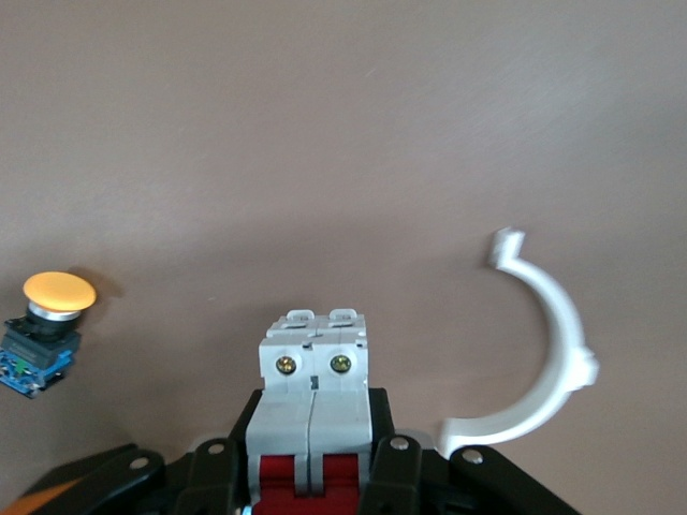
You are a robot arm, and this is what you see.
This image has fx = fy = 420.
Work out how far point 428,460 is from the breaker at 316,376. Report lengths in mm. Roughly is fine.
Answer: 44
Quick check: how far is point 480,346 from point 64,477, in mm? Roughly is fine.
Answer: 306
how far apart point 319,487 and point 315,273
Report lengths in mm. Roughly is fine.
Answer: 163
